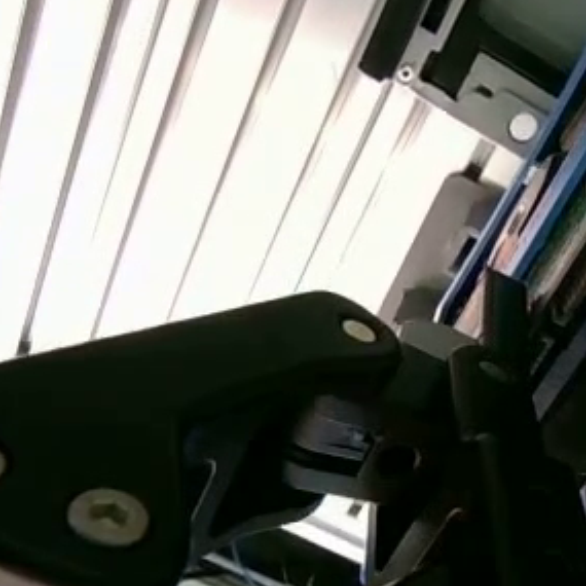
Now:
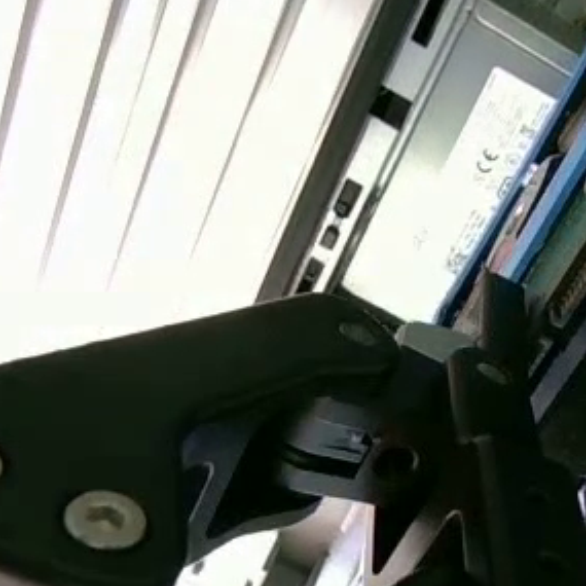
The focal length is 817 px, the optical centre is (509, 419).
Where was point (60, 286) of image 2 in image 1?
[112, 115]
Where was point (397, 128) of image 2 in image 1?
out of view
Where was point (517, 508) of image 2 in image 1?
on the gripper
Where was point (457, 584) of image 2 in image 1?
on the gripper
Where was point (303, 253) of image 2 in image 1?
out of view
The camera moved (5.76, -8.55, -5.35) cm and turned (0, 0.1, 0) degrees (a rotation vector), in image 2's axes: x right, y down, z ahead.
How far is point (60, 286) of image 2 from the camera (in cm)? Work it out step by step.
In image 1: (112, 115)
Lens distortion: small
Without the rotation = (112, 115) rotated by (0, -0.1, 0) degrees = (110, 115)
Shift in y = 115 - 286 = -171 px
Pixels from centre = 115 - 419 = -304 px
Depth = (focal length * move down - pixels from centre * move ahead) / shift = (817 * (-8.55) - (-304) * (-5.35)) / (-171) = (-6985.35 - 1626.4) / (-171) = -8611.75 / (-171) = 50.4 cm
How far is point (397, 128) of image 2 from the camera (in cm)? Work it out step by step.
In image 1: out of view, so can't triangulate
Depth ~ 28.0 cm
